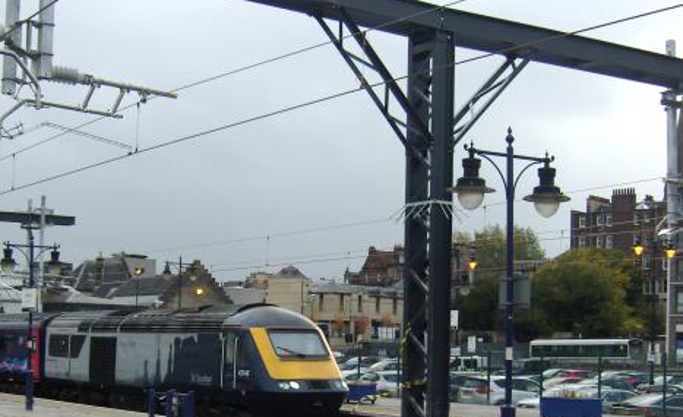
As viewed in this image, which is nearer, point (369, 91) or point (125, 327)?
point (369, 91)

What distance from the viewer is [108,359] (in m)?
30.8

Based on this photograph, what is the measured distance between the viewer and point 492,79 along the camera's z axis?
1656 cm

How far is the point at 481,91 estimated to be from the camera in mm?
16509

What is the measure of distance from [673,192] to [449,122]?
221 inches

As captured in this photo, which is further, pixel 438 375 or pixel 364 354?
pixel 364 354

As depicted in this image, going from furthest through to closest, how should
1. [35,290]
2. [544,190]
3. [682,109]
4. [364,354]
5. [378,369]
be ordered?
1. [364,354]
2. [378,369]
3. [35,290]
4. [682,109]
5. [544,190]

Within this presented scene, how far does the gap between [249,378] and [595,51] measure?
37.2 feet

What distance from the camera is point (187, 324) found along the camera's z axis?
26.9 meters

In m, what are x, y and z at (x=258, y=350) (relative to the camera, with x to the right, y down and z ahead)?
(-1.92, 3.26, 24.50)

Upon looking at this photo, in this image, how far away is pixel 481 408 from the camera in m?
33.7

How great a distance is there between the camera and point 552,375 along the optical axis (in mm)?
48550

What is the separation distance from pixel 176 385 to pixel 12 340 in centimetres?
1349

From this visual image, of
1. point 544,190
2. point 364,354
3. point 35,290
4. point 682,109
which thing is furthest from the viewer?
point 364,354

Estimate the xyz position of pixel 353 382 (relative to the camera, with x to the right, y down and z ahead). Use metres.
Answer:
(0.40, 5.92, 36.20)

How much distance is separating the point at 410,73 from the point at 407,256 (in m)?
2.82

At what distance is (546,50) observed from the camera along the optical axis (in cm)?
1722

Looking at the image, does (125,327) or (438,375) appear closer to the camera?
(438,375)

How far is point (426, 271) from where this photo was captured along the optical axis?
53.4 ft

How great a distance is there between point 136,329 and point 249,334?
18.3 feet

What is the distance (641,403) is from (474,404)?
6.42 metres

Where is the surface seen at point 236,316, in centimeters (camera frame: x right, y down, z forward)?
(-251, 258, 2544)

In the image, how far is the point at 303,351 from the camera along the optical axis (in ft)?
82.9
